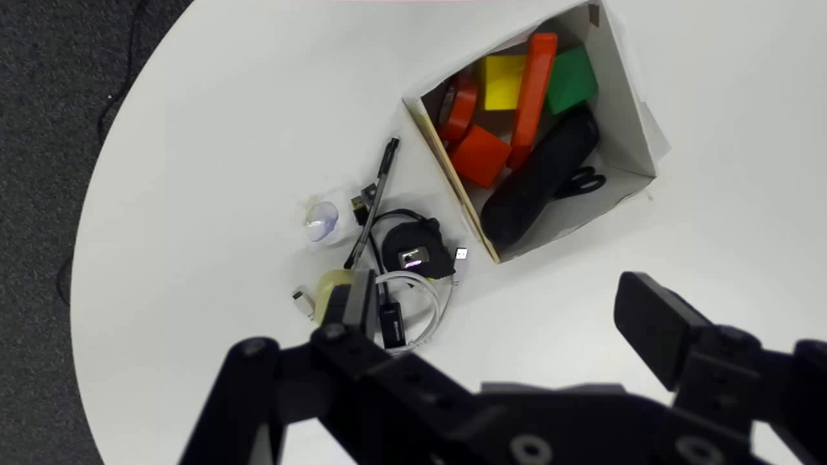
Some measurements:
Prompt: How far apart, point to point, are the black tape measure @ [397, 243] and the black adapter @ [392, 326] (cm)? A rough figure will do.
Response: Approximately 11 centimetres

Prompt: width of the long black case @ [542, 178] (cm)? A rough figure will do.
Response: Approximately 4 centimetres

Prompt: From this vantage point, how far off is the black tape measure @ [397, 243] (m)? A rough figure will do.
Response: Approximately 0.48 metres

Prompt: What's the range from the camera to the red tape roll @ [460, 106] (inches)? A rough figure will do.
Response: Approximately 16 inches

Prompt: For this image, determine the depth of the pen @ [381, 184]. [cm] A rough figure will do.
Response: Approximately 48 centimetres

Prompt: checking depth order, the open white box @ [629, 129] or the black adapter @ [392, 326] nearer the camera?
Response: The open white box

